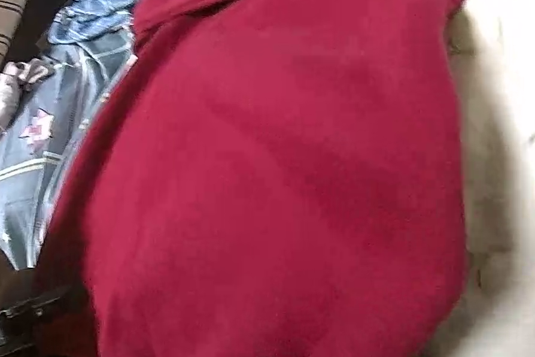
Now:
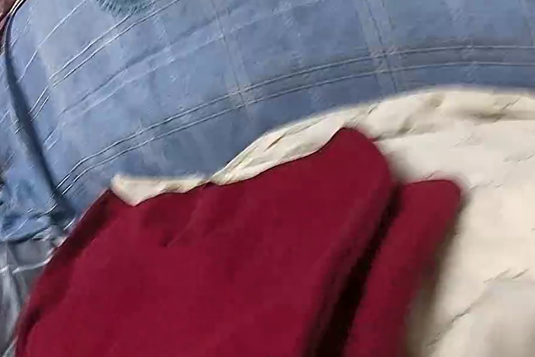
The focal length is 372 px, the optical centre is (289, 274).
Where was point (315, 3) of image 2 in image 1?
out of view
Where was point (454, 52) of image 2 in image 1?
out of view
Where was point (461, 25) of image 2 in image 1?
out of view
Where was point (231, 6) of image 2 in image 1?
out of view
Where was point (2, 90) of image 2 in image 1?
out of view
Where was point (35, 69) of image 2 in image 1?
out of view
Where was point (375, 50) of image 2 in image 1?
out of view
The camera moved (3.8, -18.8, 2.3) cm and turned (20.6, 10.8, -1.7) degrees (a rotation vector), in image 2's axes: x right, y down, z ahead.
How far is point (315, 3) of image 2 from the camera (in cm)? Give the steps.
Same point in image 1: out of view, so can't triangulate
Depth ≈ 28.1 cm
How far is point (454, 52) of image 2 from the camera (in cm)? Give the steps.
Same point in image 1: out of view, so can't triangulate
Depth ≈ 26.0 cm
